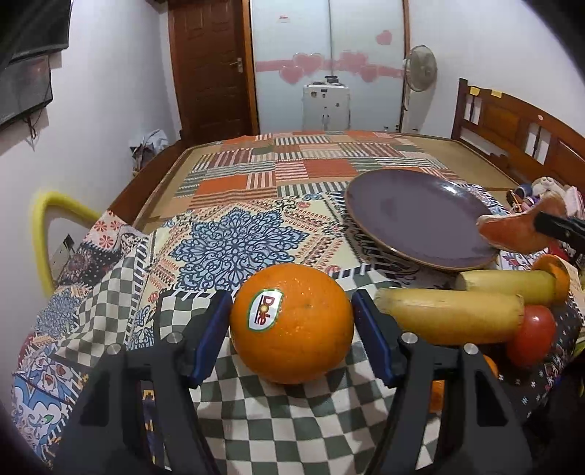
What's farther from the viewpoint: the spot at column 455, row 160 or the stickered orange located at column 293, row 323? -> spot at column 455, row 160
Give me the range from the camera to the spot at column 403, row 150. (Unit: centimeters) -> 97.7
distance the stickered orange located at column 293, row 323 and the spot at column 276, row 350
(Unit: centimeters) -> 1.4
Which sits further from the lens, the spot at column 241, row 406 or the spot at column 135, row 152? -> spot at column 135, row 152
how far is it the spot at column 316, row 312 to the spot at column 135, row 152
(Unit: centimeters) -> 190.9
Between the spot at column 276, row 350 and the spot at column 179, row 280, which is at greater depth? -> spot at column 179, row 280
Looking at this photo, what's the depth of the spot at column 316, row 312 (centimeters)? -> 9.4
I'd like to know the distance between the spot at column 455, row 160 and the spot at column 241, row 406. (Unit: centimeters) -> 132.8
